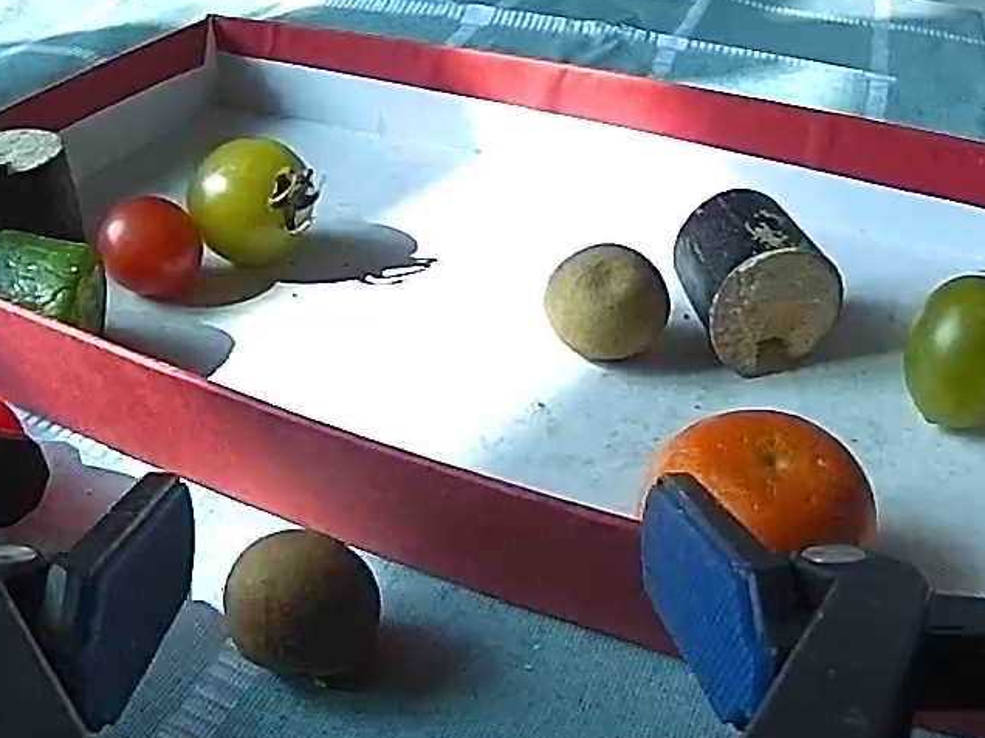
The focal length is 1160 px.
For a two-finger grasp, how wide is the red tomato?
Somewhere near 2.9 cm.
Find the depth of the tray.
Somewhere near 19.9 cm.
